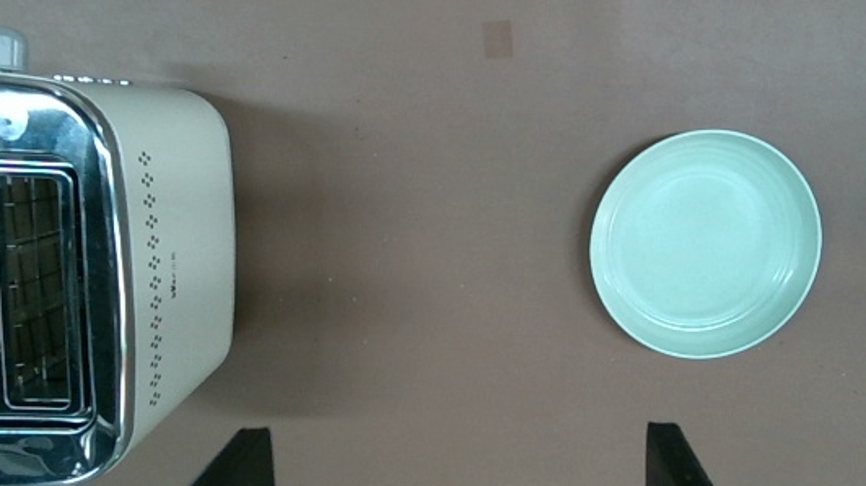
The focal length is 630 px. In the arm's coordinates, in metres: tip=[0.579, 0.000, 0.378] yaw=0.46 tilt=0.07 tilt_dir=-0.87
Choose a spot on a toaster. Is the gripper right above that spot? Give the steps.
Toaster: at (104, 186)
Where the gripper would land: (483, 204)
Offset right in the picture ≈ -0.210 m
Offset up in the picture ≈ 0.046 m
Picture right, in the arm's axes = (cos(yaw), sin(yaw)) = (cos(0.46), sin(0.46)) = (0.896, 0.444)
Picture up, in the arm's axes = (-sin(yaw), cos(yaw)) = (-0.444, 0.896)
Move = offset right × picture right + offset up × picture up = -0.210 × (0.896, 0.444) + 0.046 × (-0.444, 0.896) = (-0.209, -0.052) m
Target = tip + move = (0.579, 0.000) + (-0.209, -0.052) = (0.370, -0.052) m
Distance to move = √((-0.209)² + (-0.052)²) = 0.215 m
Lined up (within 0.02 m)? 0.215 ≥ 0.02, so no
